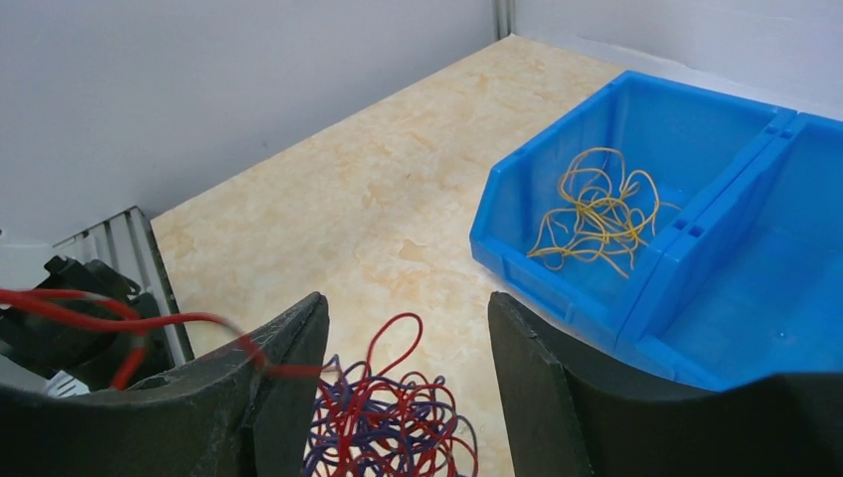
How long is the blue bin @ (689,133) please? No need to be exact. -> 25 cm.
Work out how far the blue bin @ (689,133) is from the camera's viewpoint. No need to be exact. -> 41 cm.
